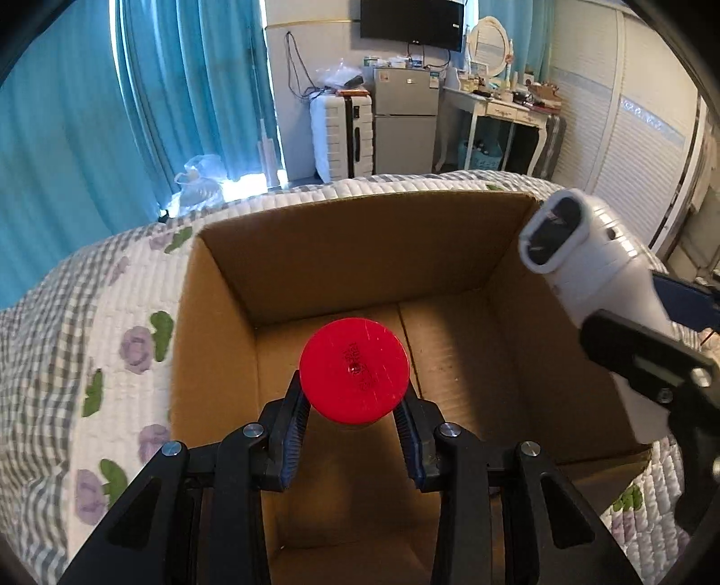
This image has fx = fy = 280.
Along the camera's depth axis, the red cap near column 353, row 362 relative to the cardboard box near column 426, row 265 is closer.
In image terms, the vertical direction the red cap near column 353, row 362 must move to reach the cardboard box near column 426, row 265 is up.
